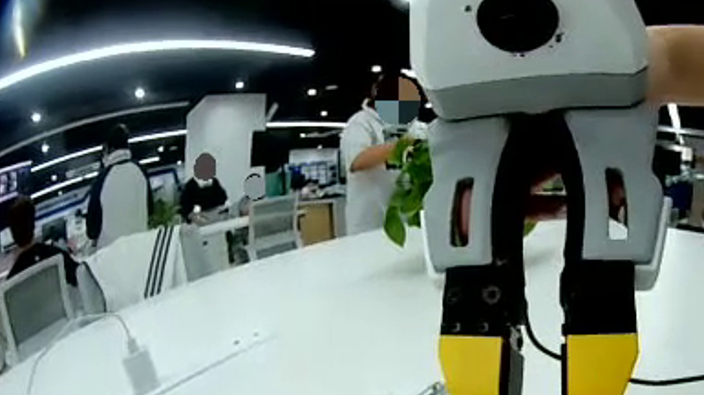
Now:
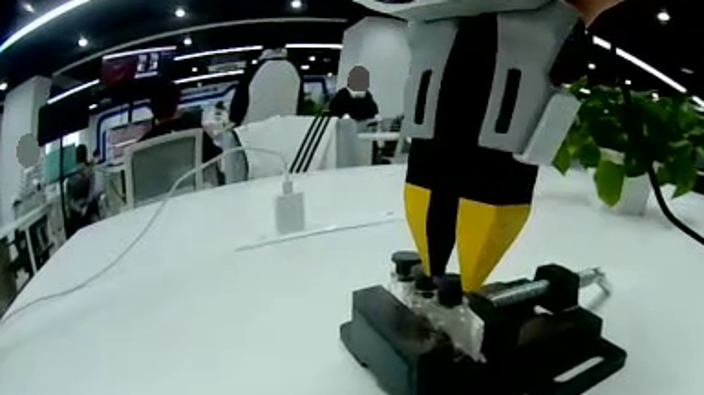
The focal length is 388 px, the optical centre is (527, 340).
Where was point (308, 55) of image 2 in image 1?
[156, 146]
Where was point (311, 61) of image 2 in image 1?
[160, 151]
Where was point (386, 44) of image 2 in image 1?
[228, 123]
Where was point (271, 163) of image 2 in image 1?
[126, 289]
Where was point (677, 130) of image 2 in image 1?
hidden
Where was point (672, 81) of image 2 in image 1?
hidden
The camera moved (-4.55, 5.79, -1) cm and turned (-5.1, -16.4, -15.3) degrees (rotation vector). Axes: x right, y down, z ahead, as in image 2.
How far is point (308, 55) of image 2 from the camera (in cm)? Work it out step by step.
Match in image 1: (156, 146)
Lens distortion: too large to triangulate
Estimated depth ~ 402.5 cm
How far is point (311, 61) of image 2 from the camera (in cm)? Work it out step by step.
Match in image 1: (160, 151)
Lens distortion: too large to triangulate
Estimated depth ~ 410.4 cm
